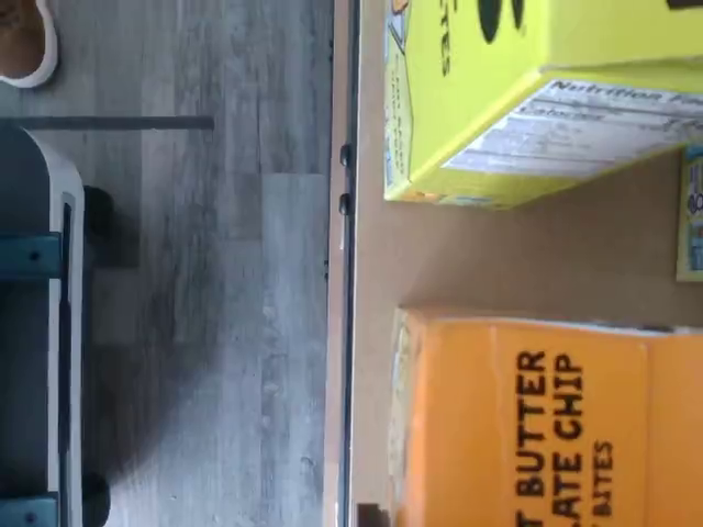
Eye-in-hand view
Question: what depth is the spot at pixel (x=249, y=142) at
In cm, please. Just the number.
Answer: 99.1

Question: Any idea how far the spot at pixel (x=209, y=77) is from the spot at pixel (x=49, y=79)? In cm, please. Just the number.
Answer: 22.9

Question: which one is more distant the spot at pixel (x=590, y=103) or the spot at pixel (x=49, y=79)
Answer: spot at pixel (x=49, y=79)

Question: Could you estimate how far the spot at pixel (x=298, y=157) is from the camera? In cm, please. Just the number.
Answer: 99.7

Question: Looking at this photo, what's the depth of the spot at pixel (x=302, y=430)? In cm, please. Just the number.
Answer: 97.8

